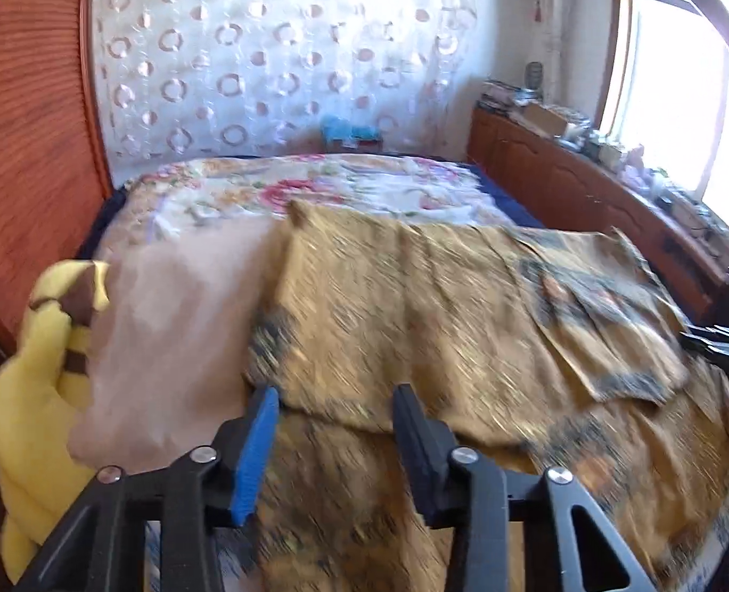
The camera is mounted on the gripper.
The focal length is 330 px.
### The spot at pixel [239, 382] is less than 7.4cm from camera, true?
No

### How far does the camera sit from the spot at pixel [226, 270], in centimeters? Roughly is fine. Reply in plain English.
In this image, the depth of the spot at pixel [226, 270] is roughly 20cm.

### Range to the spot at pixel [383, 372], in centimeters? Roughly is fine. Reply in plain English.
In this image, the depth of the spot at pixel [383, 372] is roughly 19cm.

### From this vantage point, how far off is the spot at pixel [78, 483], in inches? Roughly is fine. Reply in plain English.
In this image, the depth of the spot at pixel [78, 483] is roughly 6in.

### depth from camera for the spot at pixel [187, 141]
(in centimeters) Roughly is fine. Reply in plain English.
The estimated depth of the spot at pixel [187, 141] from the camera is 153cm.

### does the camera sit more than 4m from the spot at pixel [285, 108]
No

